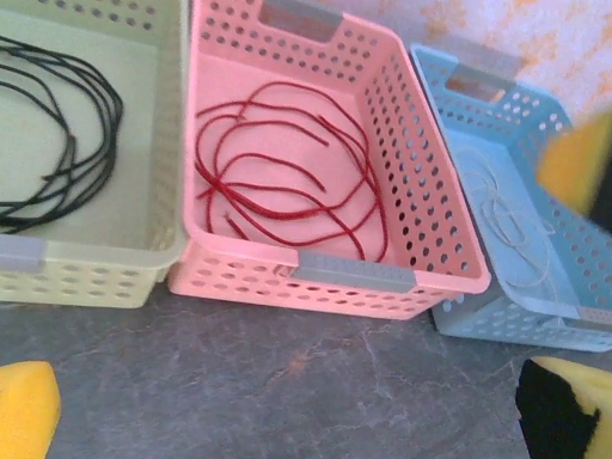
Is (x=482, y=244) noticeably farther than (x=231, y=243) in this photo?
Yes

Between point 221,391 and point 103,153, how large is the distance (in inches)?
7.54

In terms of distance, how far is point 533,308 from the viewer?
0.32 metres

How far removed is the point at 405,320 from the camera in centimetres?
38.2

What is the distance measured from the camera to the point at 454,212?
0.36 m

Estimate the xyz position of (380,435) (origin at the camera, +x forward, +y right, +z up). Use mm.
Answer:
(319, 49, -136)

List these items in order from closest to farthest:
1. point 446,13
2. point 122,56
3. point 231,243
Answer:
point 231,243 < point 122,56 < point 446,13

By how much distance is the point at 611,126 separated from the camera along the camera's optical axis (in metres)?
0.14

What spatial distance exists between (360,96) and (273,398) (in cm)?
33.9

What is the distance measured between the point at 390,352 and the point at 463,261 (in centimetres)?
8.6

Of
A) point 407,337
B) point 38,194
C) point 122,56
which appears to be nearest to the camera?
point 38,194

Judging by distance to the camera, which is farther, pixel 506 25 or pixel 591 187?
pixel 506 25

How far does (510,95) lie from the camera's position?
540mm

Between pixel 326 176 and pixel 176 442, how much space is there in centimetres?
25.4

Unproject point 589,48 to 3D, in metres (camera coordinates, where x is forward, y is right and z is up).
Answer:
(0.583, 0.347, 0.222)

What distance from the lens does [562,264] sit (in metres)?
0.51

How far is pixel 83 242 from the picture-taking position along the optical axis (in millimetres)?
297

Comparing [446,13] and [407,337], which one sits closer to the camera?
[407,337]

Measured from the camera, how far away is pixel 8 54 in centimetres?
35.3

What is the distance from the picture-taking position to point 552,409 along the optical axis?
0.09m

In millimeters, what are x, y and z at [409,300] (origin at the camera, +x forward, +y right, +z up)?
(341, 73, -50)

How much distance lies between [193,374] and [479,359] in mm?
235

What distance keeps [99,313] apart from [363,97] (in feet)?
1.16
